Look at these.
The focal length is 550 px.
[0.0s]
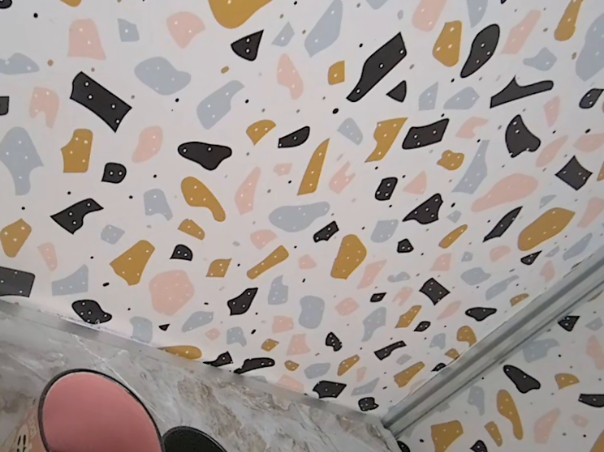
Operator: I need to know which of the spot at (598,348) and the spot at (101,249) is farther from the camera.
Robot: spot at (598,348)
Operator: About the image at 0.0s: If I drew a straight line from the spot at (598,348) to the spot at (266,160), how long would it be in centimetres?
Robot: 54.3
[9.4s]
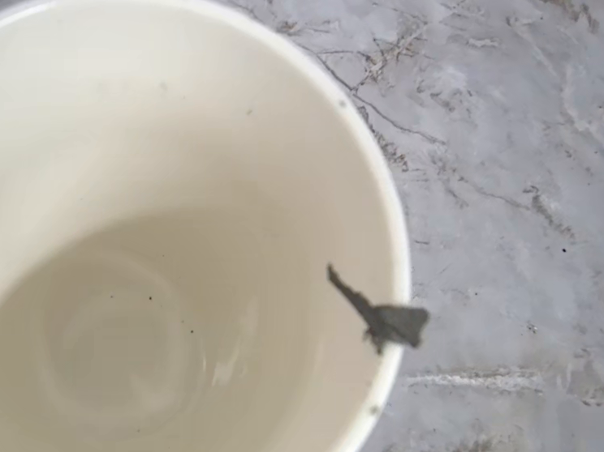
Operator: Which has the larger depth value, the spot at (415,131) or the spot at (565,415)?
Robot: spot at (415,131)
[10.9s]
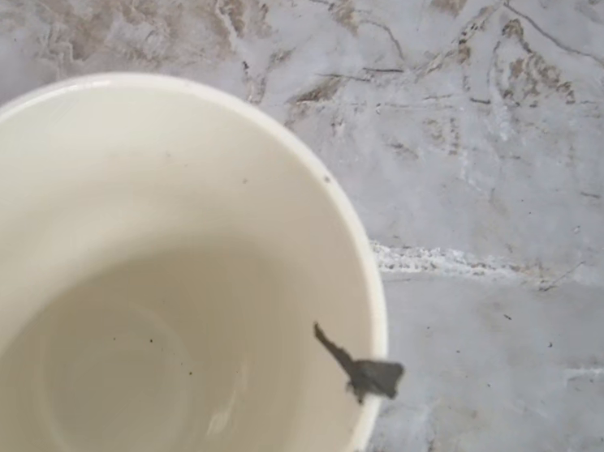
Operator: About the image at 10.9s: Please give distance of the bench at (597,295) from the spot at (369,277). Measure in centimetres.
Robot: 17.5
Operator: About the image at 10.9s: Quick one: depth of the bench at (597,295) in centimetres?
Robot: 24.1
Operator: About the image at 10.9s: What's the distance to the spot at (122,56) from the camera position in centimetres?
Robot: 22.5
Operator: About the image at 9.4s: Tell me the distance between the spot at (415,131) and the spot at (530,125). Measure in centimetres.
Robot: 7.4
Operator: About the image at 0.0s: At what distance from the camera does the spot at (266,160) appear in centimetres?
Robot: 53.9
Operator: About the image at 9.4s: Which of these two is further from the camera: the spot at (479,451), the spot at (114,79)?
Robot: spot at (479,451)
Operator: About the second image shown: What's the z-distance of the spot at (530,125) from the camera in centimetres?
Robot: 38.0
